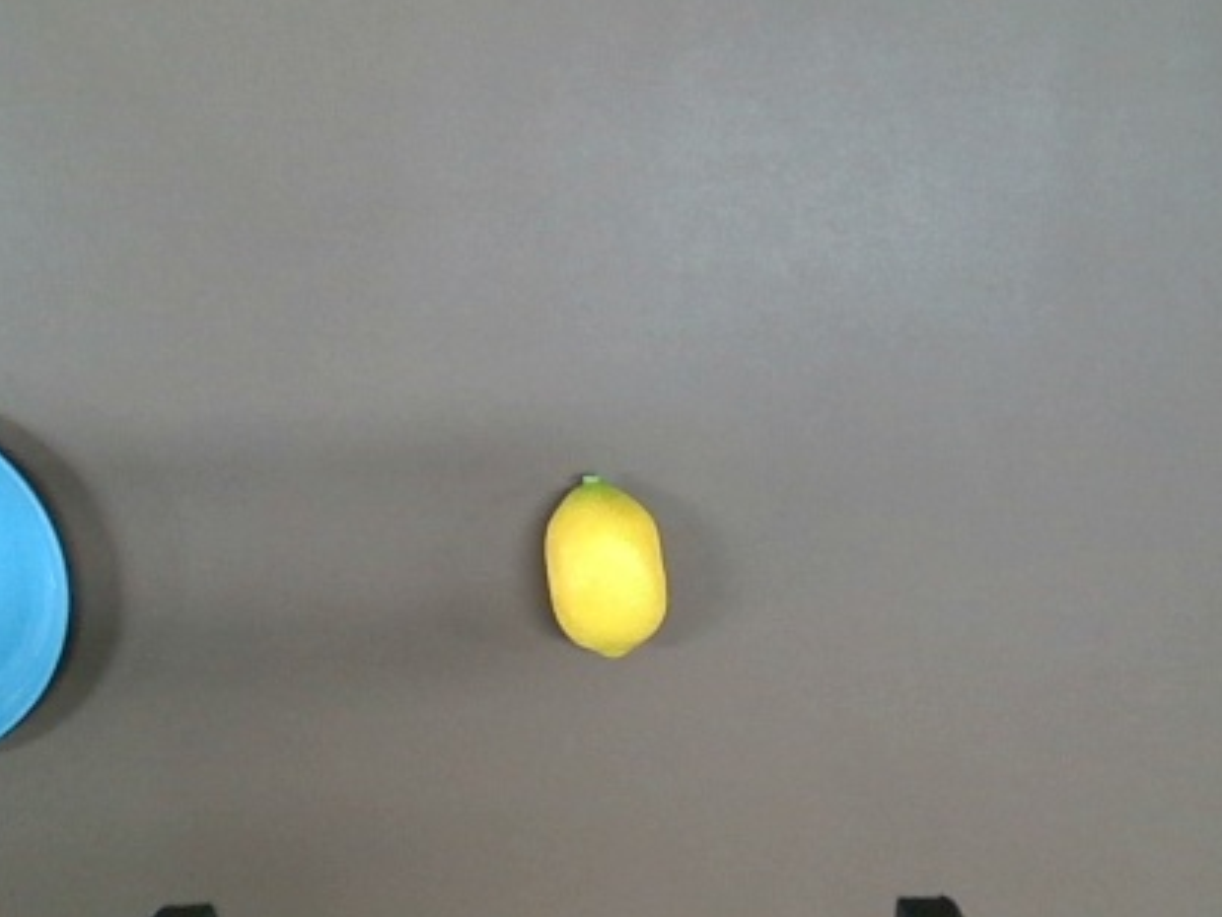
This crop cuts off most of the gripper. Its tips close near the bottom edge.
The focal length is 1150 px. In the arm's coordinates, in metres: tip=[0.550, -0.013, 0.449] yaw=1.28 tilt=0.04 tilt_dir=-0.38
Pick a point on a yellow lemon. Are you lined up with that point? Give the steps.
Yellow lemon: at (608, 572)
Where the gripper would land: (611, 484)
Error right in the picture ≈ -0.001 m
Error up in the picture ≈ -0.038 m
Picture right, in the arm's axes = (cos(yaw), sin(yaw)) = (cos(1.28), sin(1.28)) = (0.287, 0.958)
Picture up, in the arm's axes = (-sin(yaw), cos(yaw)) = (-0.958, 0.287)
Move = error right × picture right + error up × picture up = -0.001 × (0.287, 0.958) + (-0.038) × (-0.958, 0.287) = (0.036, -0.012) m
New position = tip + move = (0.550, -0.013) + (0.036, -0.012) = (0.586, -0.025) m
Length of the move = √(0.036² + (-0.012)²) = 0.038 m
Lined up (within 0.02 m)? 0.038 ≥ 0.02, so no
